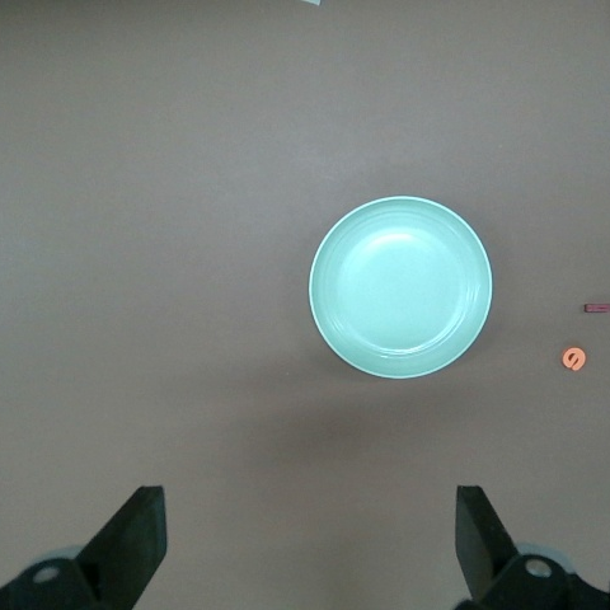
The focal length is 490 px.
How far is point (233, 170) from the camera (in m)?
0.537
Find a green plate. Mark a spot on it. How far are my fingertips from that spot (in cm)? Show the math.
Where the fingertips would meet: at (312, 496), depth ~ 16.4 cm
Green plate: at (399, 286), depth ~ 54.9 cm
Forward = object depth - fingertip depth = 54.9 - 16.4 = 38.5 cm
Right of the fingertips ~ 7.3 cm
Down from the fingertips ~ -8.9 cm
Straight-line distance = sqrt(forward**2 + right**2 + down**2) = sqrt(38.5**2 + 7.3**2 + (-8.9)**2) = 40.2 cm
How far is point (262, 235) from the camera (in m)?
0.547
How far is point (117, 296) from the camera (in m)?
0.556
